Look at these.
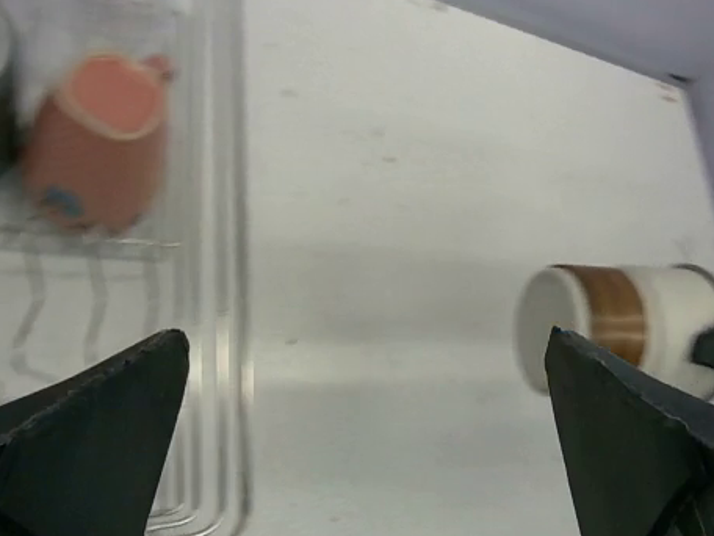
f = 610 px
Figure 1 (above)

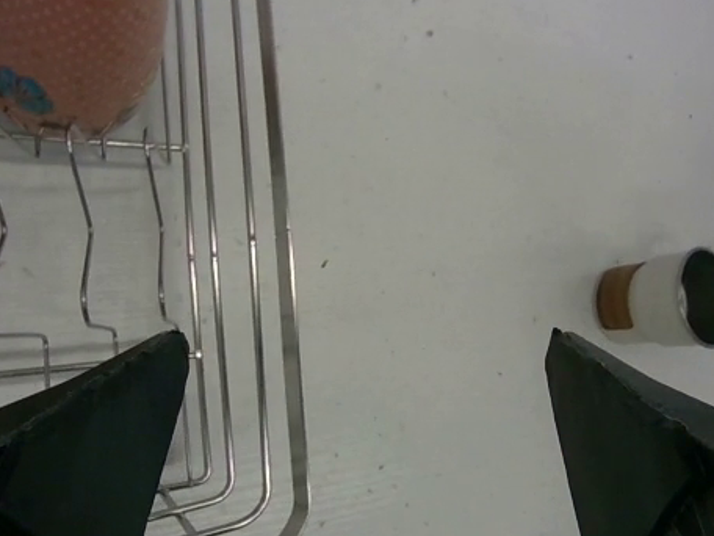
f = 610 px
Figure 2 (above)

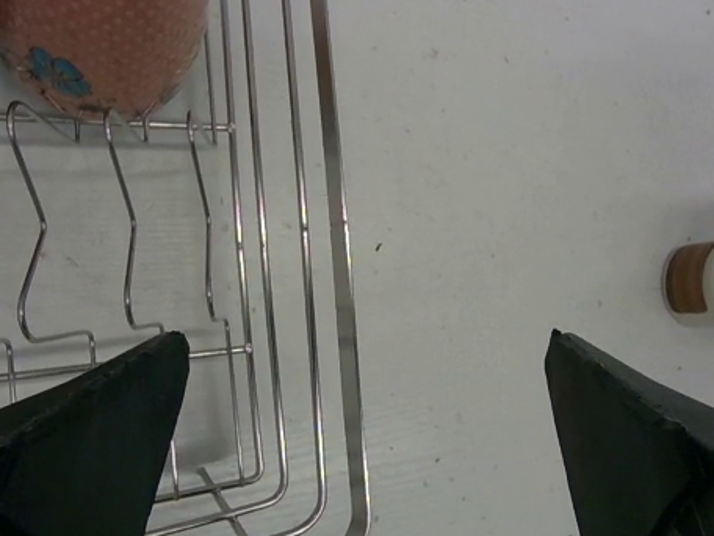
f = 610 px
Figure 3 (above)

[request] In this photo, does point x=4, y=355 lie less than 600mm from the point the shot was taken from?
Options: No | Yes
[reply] Yes
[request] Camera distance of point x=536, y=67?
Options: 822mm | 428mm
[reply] 428mm
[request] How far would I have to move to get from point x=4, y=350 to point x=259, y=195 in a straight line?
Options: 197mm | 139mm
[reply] 139mm
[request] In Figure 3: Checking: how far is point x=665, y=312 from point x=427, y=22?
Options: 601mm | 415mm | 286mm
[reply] 286mm
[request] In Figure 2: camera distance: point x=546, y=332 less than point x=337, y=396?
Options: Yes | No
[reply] No
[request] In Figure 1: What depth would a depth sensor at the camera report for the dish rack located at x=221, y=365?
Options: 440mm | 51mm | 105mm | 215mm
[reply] 440mm
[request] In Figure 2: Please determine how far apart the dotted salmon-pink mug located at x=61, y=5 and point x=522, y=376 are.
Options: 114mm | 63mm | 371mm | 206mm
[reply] 371mm
